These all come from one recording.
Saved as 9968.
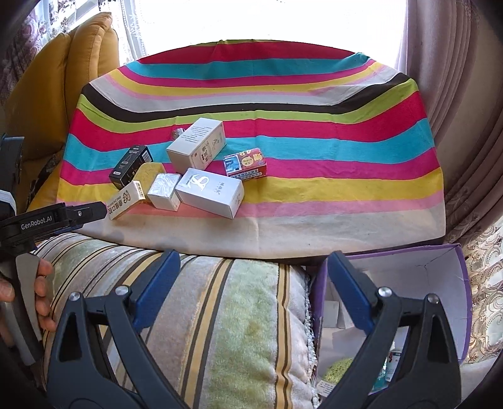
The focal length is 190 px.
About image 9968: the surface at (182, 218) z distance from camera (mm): 258
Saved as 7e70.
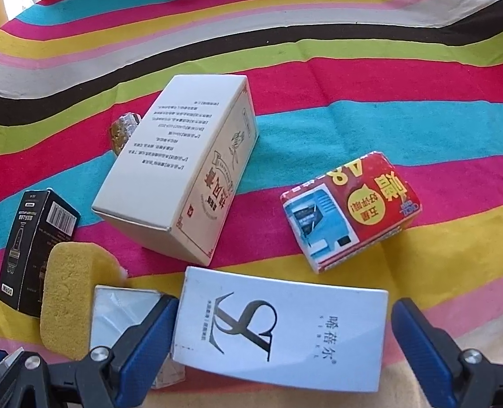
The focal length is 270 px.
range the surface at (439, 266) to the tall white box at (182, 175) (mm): 140
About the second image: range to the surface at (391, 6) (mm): 278
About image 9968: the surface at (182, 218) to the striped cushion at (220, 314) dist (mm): 159
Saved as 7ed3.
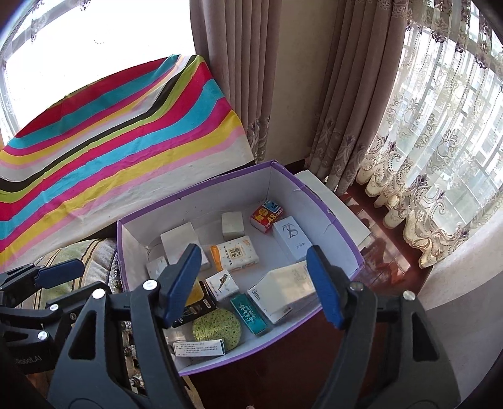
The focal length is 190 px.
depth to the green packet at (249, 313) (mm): 252
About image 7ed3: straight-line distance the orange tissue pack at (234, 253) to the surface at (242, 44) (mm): 562
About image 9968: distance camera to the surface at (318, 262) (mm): 224
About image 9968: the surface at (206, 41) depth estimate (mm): 497
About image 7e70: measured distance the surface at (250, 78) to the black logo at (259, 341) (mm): 206
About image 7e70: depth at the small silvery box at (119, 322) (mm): 106
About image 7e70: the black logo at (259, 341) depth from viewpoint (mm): 92
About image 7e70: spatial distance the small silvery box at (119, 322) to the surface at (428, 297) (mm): 154
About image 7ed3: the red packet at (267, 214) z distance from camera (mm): 371
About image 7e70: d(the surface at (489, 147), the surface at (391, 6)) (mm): 273
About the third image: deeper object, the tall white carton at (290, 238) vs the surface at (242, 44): surface at (242, 44)
